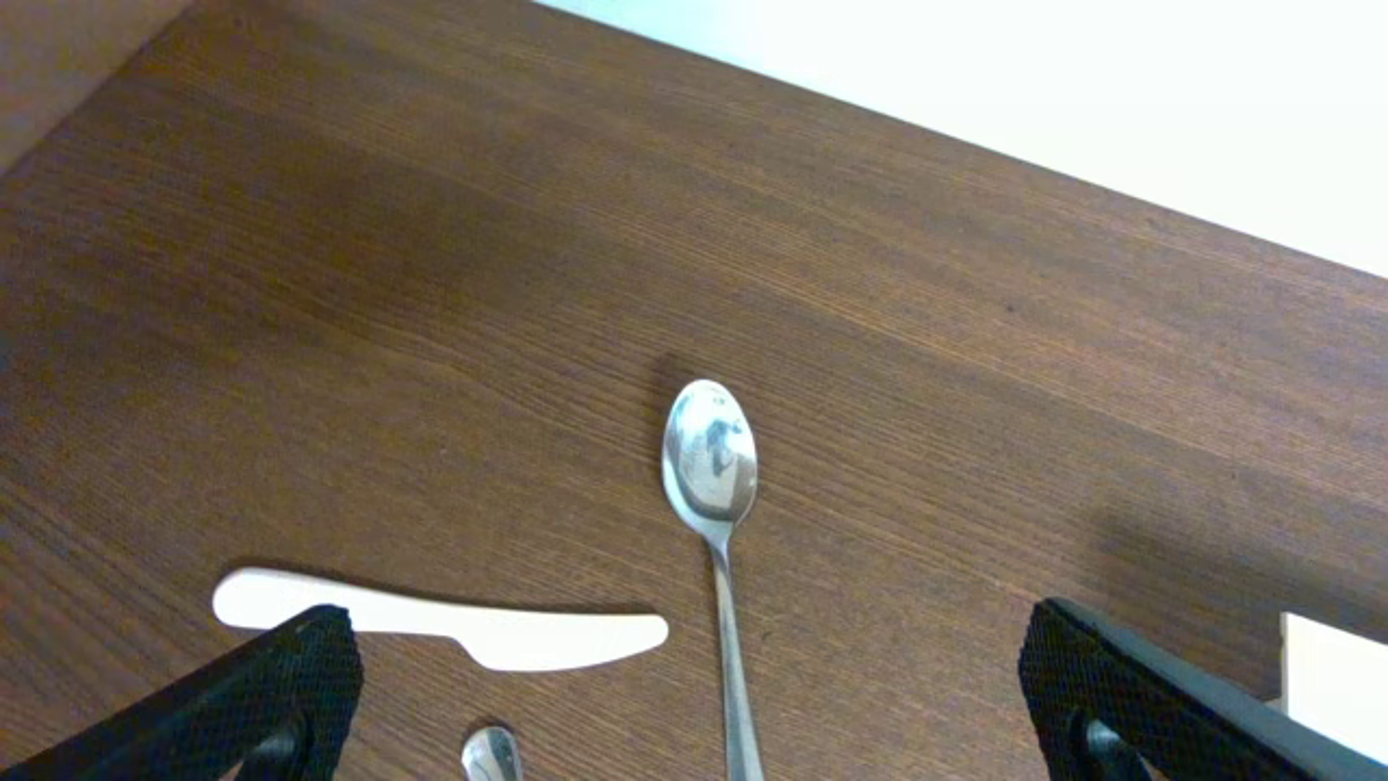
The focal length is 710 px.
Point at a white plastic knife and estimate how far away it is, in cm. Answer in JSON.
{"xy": [517, 641], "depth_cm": 27.7}
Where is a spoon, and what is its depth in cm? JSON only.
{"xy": [710, 452], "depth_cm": 29.6}
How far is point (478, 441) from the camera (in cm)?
31.4
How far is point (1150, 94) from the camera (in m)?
0.35
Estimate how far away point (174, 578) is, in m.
0.28
